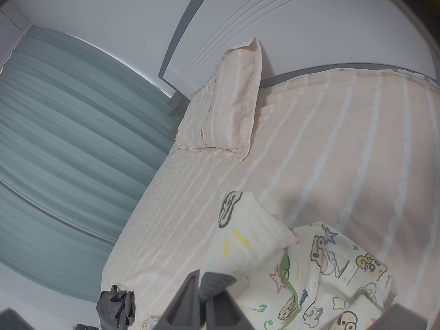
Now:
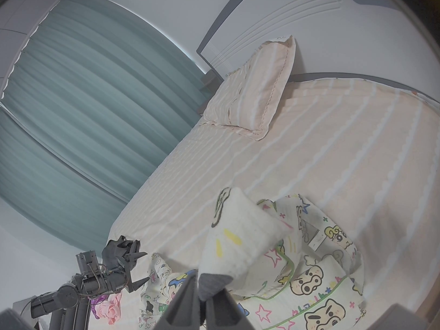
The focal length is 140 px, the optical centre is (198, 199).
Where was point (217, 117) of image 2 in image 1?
[191, 141]
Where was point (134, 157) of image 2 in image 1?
[114, 195]
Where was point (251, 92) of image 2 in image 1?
[223, 108]
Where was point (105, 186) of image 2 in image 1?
[88, 229]
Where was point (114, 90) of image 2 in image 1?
[82, 129]
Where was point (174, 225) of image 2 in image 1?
[166, 273]
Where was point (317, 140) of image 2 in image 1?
[311, 148]
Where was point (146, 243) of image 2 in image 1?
[141, 295]
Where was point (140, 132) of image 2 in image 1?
[115, 168]
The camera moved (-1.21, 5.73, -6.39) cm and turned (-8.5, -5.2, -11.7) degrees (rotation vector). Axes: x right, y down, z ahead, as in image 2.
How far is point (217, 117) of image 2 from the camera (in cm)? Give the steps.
In image 1: (191, 141)
Lens distortion: too large to triangulate
Depth by eye ≈ 69.2 cm
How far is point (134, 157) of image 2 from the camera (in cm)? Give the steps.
In image 1: (114, 195)
Lens distortion: too large to triangulate
Depth by eye ≈ 148.1 cm
